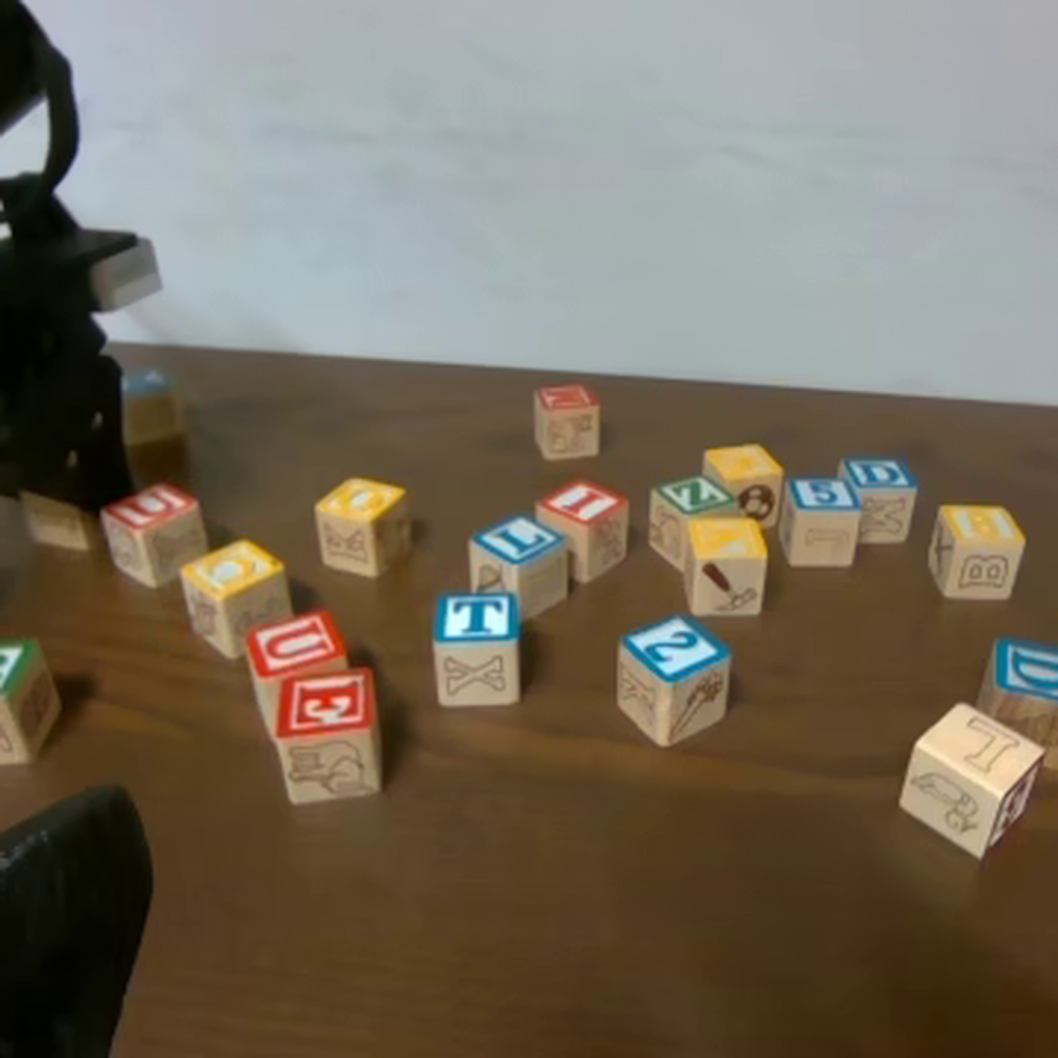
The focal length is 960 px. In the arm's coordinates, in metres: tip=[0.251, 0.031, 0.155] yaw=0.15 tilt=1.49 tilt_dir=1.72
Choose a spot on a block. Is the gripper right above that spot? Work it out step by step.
Block: pixel (974, 759)
Spot straight below the gripper: below the picture
Offset right in the picture ≈ 0.111 m
Offset up in the picture ≈ 0.160 m
Picture right, in the arm's axes = (cos(yaw), sin(yaw)) = (cos(0.15), sin(0.15)) = (0.989, 0.149)
Picture up, in the arm's axes = (-sin(yaw), cos(yaw)) = (-0.149, 0.989)
Move = offset right × picture right + offset up × picture up = 0.111 × (0.989, 0.149) + 0.160 × (-0.149, 0.989) = (0.086, 0.175) m
Goal = tip + move = (0.251, 0.031) + (0.086, 0.175) = (0.337, 0.206) m
Distance to move = √(0.086² + 0.175²) = 0.195 m
Lined up (within 0.02 m)? 0.195 ≥ 0.02, so no
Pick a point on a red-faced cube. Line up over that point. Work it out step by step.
Red-faced cube: pixel (583, 512)
Spot straight below the gripper: below the picture
Offset right in the picture ≈ -0.018 m
Offset up in the picture ≈ 0.299 m
Picture right, in the arm's axes = (cos(yaw), sin(yaw)) = (cos(0.15), sin(0.15)) = (0.989, 0.149)
Picture up, in the arm's axes = (-sin(yaw), cos(yaw)) = (-0.149, 0.989)
Move = offset right × picture right + offset up × picture up = -0.018 × (0.989, 0.149) + 0.299 × (-0.149, 0.989) = (-0.062, 0.293) m
Goal = tip + move = (0.251, 0.031) + (-0.062, 0.293) = (0.189, 0.324) m
Distance to move = √((-0.062)² + 0.293²) = 0.299 m
Lined up before moving (within 0.02 m)? 0.299 ≥ 0.02, so no
